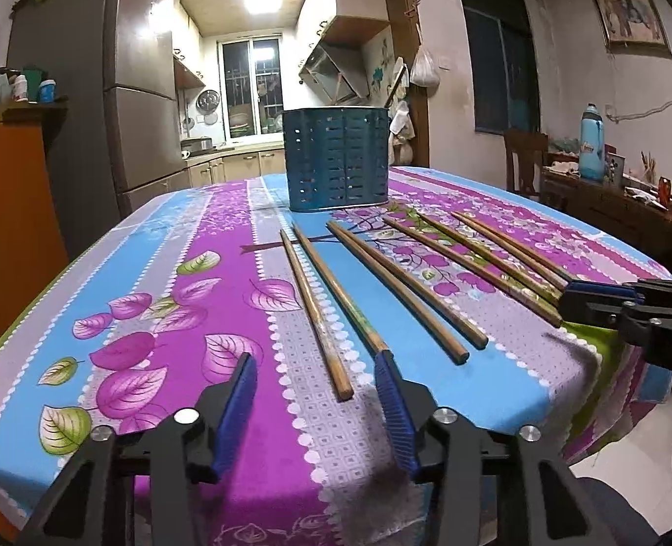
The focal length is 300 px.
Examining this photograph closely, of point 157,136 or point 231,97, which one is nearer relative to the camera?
point 157,136

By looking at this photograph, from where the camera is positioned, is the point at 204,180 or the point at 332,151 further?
the point at 204,180

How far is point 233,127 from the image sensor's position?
10.564 ft

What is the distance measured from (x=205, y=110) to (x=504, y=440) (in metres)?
3.792

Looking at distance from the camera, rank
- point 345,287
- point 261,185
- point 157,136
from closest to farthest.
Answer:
point 345,287, point 261,185, point 157,136

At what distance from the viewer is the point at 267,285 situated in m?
0.219

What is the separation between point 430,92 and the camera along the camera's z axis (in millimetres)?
1421

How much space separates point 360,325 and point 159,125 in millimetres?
1192

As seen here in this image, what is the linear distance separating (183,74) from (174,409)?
3.061 metres

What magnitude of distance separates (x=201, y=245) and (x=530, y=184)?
217.9 cm

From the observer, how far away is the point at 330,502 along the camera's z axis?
83 mm

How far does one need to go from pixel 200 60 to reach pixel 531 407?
369.9cm

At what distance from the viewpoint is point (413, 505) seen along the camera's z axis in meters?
0.079

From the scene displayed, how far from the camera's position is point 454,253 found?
0.252 m

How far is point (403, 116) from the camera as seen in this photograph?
5.071ft

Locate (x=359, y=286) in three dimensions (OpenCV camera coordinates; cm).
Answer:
(1.7, 1.0, 21.3)

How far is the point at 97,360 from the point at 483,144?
6.780 feet

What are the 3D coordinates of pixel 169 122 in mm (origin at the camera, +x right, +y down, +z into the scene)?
(-692, -647, 1023)

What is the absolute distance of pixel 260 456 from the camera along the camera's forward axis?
97mm

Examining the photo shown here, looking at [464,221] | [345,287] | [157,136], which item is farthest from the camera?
[157,136]

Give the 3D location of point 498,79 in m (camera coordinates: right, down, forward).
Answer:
(1.153, -1.335, 1.558)

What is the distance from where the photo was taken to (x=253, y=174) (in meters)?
3.014

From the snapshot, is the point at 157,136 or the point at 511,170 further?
the point at 511,170
